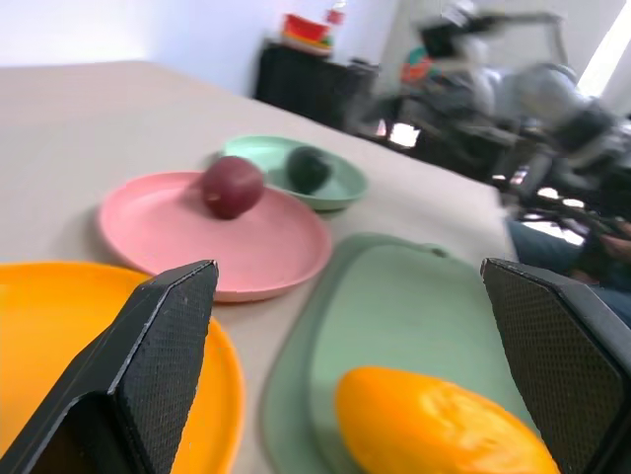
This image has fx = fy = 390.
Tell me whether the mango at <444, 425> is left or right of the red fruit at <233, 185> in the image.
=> right
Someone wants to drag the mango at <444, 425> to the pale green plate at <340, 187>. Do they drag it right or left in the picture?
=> left
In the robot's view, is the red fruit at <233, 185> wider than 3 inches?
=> no
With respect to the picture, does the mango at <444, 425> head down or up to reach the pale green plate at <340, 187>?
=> up
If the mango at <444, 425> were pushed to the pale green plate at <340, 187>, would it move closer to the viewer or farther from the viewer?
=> farther
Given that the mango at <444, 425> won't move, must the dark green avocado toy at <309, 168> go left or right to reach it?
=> right
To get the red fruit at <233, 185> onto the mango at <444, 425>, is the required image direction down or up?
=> down
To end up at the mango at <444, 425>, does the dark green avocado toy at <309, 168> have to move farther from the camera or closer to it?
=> closer
